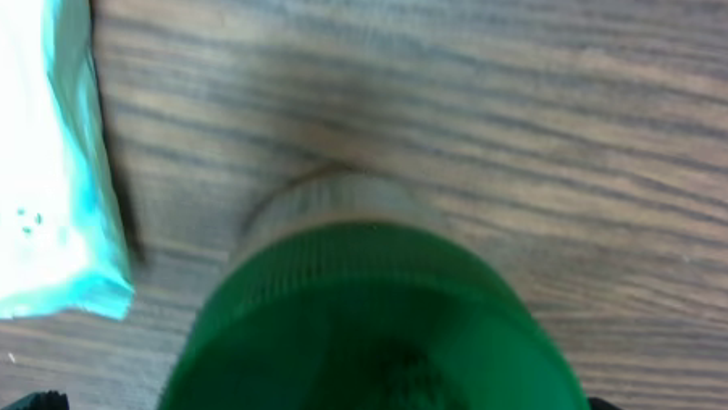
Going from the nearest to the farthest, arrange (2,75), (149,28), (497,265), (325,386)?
(325,386)
(2,75)
(149,28)
(497,265)

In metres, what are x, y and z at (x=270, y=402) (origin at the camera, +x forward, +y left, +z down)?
(0.066, 0.012, 0.026)

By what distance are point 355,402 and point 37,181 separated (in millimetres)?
103

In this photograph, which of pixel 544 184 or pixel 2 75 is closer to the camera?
pixel 2 75

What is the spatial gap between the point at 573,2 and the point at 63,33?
130 mm

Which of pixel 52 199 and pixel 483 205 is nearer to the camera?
pixel 52 199

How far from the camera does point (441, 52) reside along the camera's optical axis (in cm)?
14.6

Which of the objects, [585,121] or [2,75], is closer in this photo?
[2,75]

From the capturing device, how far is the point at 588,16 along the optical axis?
0.147 meters

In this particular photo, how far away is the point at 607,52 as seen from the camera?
149 mm

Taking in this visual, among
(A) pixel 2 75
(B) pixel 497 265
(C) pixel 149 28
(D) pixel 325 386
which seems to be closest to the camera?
(D) pixel 325 386

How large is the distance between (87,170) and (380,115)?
0.079 meters

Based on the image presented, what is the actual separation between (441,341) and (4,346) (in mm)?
152

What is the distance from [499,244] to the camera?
158 millimetres

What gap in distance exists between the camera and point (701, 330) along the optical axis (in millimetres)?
169

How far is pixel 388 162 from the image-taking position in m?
0.151

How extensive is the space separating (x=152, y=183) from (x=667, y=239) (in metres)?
0.152

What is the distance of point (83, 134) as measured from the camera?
5.03 inches

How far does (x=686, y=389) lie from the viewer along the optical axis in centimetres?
17.3

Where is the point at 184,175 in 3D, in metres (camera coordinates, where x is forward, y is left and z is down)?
(0.147, 0.051, -0.009)

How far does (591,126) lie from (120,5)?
133mm

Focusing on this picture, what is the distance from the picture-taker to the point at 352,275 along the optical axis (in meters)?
0.066

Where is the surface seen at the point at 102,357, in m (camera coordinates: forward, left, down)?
(0.156, 0.082, 0.048)
